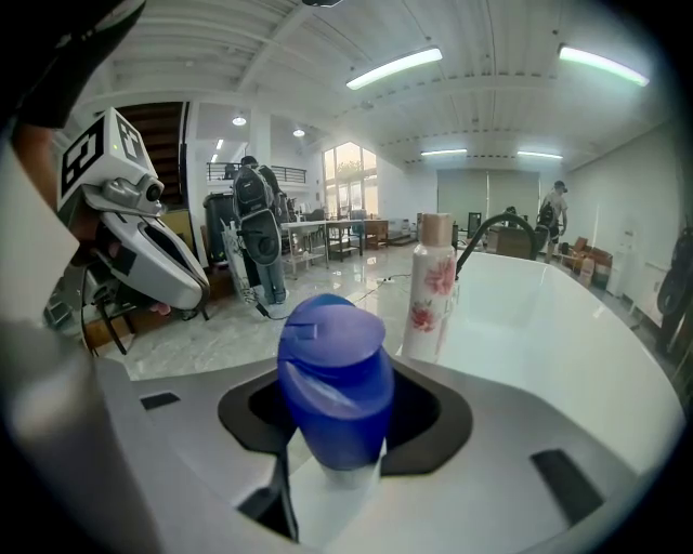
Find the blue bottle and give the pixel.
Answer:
(332, 379)

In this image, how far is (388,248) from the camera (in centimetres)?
428.0

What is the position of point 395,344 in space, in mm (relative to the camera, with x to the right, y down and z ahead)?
(311, 474, 1017)

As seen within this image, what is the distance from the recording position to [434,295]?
5.40 inches

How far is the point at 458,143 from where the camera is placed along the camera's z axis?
3.058 metres

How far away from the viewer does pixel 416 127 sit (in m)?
2.734

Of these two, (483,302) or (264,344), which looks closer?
(483,302)

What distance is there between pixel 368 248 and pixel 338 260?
1281 millimetres

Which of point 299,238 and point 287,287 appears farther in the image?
point 299,238

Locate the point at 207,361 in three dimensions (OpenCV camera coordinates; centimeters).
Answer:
(-101.2, 63.2, 86.4)

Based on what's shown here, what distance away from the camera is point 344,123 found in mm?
2680

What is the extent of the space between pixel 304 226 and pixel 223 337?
1.786 m

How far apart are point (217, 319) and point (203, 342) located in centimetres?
35.6

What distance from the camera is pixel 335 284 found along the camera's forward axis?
2101 mm

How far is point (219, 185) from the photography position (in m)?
5.416

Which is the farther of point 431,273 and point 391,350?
point 391,350

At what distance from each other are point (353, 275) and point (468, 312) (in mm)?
1620

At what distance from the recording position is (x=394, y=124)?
2739 millimetres
